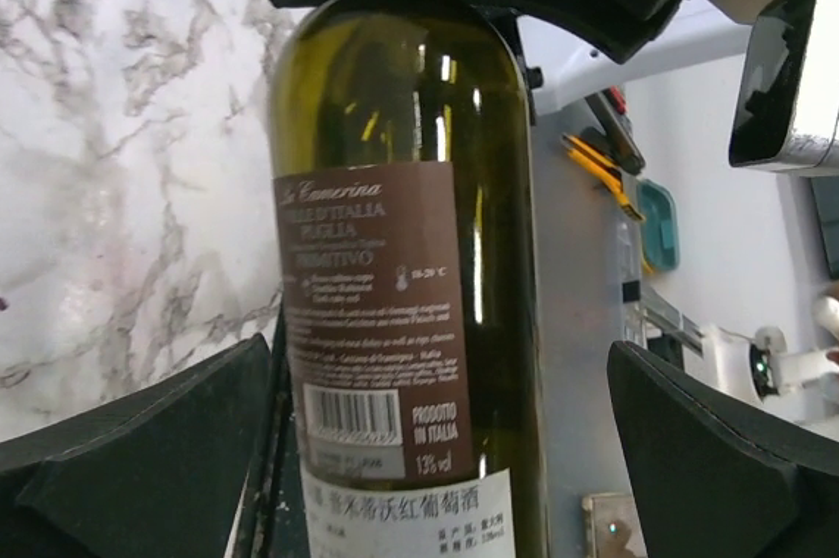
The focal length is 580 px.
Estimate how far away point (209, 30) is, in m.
0.36
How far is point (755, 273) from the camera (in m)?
2.08
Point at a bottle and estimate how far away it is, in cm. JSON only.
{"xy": [401, 127], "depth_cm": 13.3}
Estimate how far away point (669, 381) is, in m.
0.11
